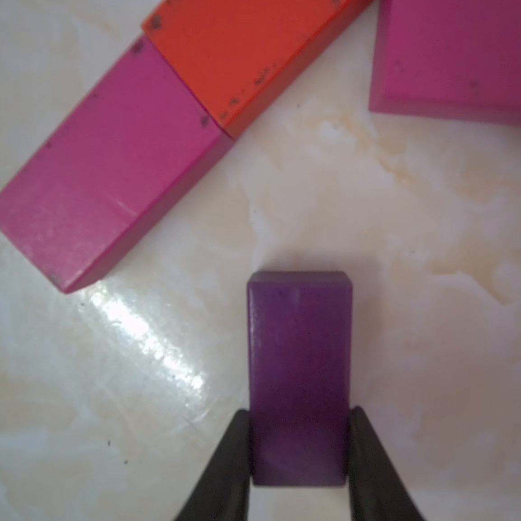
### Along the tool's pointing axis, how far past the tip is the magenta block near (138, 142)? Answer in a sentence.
The forward offset of the magenta block near (138, 142) from the gripper's fingertips along the approach axis is 18mm.

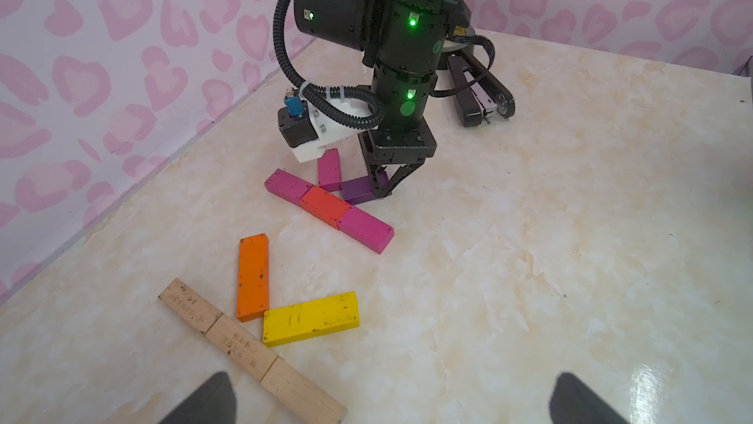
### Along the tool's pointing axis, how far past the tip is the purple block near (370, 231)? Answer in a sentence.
The forward offset of the purple block near (370, 231) from the gripper's fingertips along the approach axis is 256mm.

